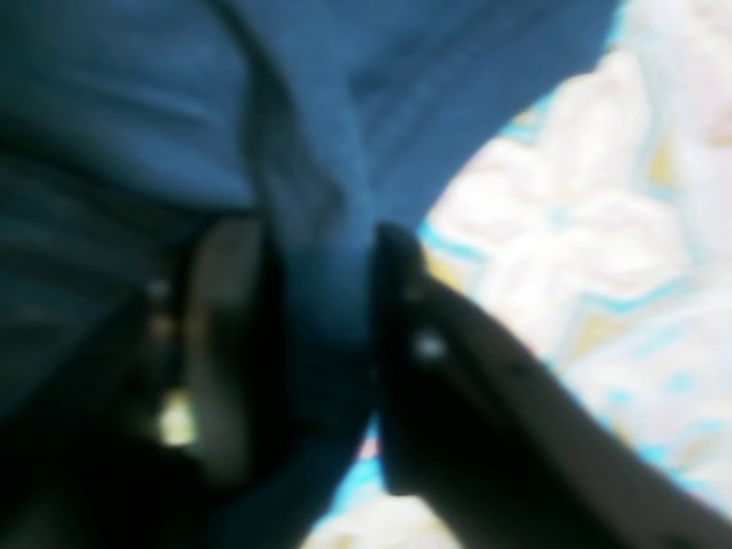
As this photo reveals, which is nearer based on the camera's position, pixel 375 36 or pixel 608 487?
pixel 608 487

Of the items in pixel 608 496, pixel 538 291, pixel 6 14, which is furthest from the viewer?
pixel 538 291

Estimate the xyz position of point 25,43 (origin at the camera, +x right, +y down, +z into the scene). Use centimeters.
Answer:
(-6.6, -4.5, 11.8)

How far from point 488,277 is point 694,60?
0.08m

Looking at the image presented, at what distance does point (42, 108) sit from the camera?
0.396ft

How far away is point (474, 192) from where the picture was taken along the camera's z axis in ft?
0.56

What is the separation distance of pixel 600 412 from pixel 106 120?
0.514 ft

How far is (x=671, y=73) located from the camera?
7.24 inches

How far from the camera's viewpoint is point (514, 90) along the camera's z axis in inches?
6.08

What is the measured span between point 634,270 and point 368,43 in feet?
0.34

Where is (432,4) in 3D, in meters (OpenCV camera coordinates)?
(0.014, -0.059, 0.143)

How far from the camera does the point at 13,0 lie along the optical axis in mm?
116

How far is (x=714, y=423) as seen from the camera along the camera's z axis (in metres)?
0.21

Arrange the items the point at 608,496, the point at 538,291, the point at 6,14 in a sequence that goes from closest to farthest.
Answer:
the point at 608,496 < the point at 6,14 < the point at 538,291

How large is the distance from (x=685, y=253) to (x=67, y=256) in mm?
168

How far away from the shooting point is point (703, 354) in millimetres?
201

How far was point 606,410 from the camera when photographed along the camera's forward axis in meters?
0.19

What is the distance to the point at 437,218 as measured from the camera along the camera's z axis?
16.9cm

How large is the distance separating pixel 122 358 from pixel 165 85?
0.07 m

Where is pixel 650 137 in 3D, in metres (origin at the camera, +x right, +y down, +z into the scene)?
(0.078, -0.037, 0.185)

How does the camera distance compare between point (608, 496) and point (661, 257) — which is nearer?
point (608, 496)

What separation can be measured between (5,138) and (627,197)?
0.16 metres

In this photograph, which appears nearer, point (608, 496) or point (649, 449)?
point (608, 496)
